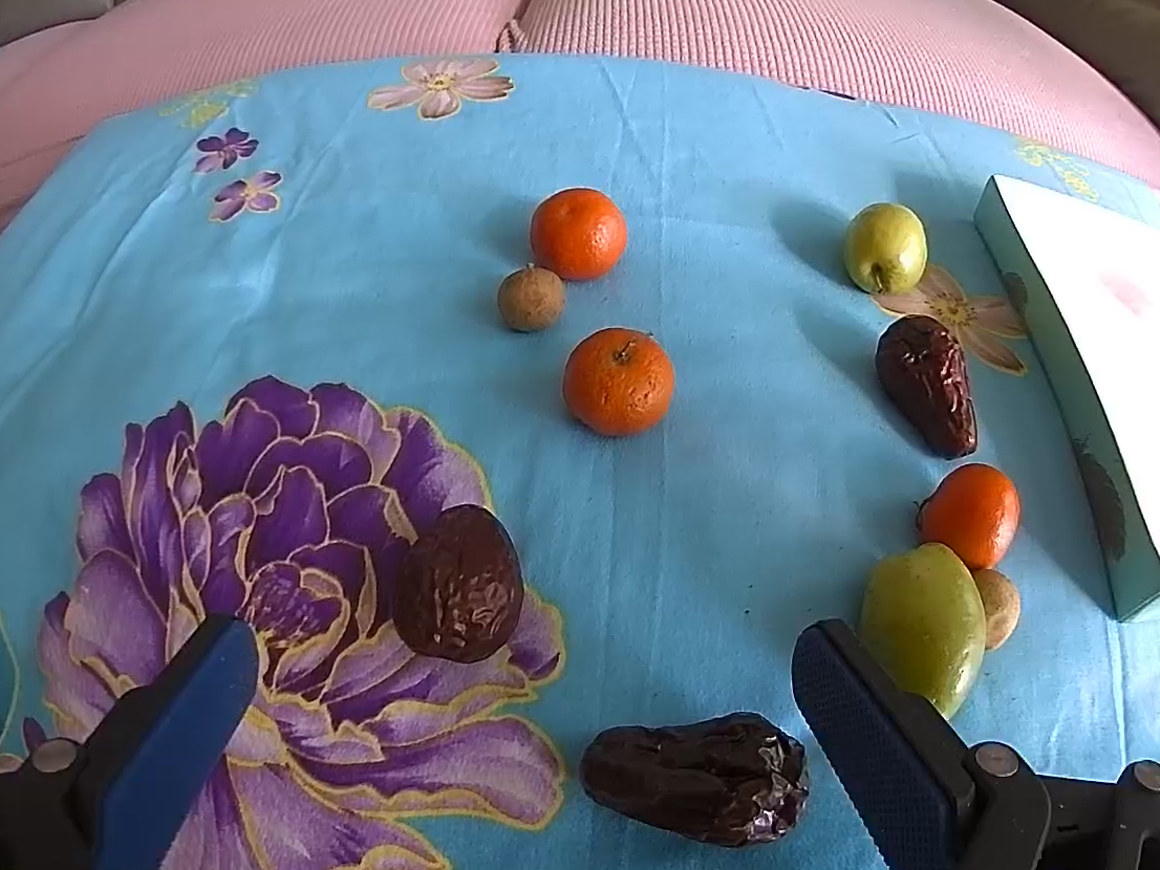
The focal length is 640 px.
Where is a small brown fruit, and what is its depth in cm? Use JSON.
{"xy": [529, 300], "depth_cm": 23.1}
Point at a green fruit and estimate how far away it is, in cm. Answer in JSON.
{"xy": [925, 616], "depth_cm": 14.3}
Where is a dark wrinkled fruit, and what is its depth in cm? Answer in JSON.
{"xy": [721, 782], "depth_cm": 12.4}
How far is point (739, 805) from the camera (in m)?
0.119
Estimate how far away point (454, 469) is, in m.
0.206
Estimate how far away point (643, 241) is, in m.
0.270
